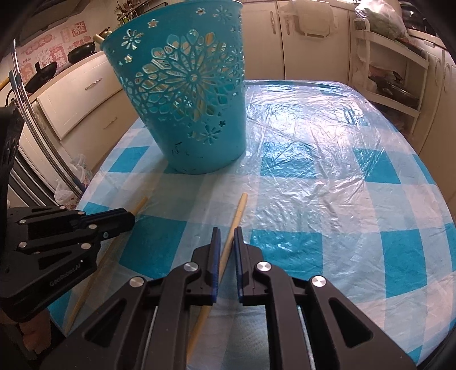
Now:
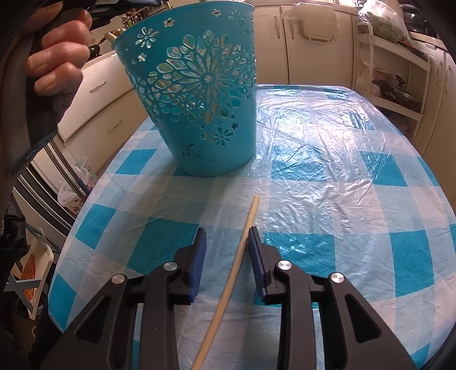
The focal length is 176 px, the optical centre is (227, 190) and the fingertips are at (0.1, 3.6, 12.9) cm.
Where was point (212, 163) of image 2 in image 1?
[201, 160]
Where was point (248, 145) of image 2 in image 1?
[237, 142]
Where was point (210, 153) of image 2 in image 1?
[198, 151]
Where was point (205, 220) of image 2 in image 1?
[193, 217]
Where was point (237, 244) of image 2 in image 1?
[224, 240]
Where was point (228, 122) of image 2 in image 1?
[215, 119]
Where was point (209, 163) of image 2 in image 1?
[198, 160]
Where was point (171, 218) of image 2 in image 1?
[161, 215]
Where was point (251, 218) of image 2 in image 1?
[239, 215]
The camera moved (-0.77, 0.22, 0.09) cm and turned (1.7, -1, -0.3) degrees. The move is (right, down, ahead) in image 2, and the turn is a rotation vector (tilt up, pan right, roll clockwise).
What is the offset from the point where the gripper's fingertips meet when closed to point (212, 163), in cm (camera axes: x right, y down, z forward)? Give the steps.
Same point in image 1: (201, 160)
Lens distortion: small
Without the rotation = (201, 160) rotated by (-1.7, 1, 0.3) degrees = (204, 165)
Parallax in x = 204 - 212 = -8 px, too small to triangulate
Depth by eye: about 16.7 cm
Right of the camera = (x - centre x) * depth / focal length = (212 - 227) * 16.7 / 176 = -1.4 cm
Down from the camera = (y - centre y) * depth / focal length = (163 - 190) * 16.7 / 176 = -2.6 cm
Offset = (right, down, depth) - fingertips = (-1.4, -2.6, 16.7) - (0.1, 3.6, 12.9) = (-1.5, -6.2, 3.8) cm
Between the fingers? no
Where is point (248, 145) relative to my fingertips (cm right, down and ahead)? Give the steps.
Same point in image 1: (237, 142)
Lens distortion: small
Without the rotation = (237, 142) rotated by (-1.7, 1, 0.3) degrees = (240, 148)
Parallax in x = 240 - 248 = -8 px, too small to triangulate
Depth by eye: about 17.2 cm
Right of the camera = (x - centre x) * depth / focal length = (248 - 227) * 17.2 / 176 = 2.1 cm
Down from the camera = (y - centre y) * depth / focal length = (145 - 190) * 17.2 / 176 = -4.4 cm
Offset = (right, down, depth) - fingertips = (2.1, -4.4, 17.2) - (0.1, 3.6, 12.9) = (2.0, -8.0, 4.3) cm
Between the fingers? no
